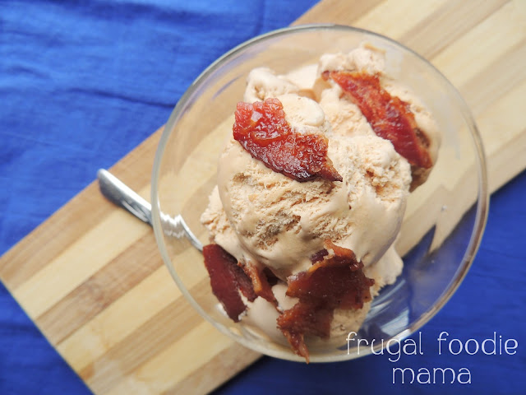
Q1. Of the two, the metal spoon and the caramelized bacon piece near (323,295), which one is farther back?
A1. metal spoon

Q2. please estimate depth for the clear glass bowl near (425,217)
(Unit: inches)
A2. 9.3

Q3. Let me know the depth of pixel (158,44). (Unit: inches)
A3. 10.7

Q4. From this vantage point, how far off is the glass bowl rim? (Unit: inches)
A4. 8.8

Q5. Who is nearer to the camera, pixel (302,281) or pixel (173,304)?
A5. pixel (302,281)

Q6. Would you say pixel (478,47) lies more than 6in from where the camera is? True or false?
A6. true

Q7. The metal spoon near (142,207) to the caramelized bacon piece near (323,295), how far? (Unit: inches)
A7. 3.3

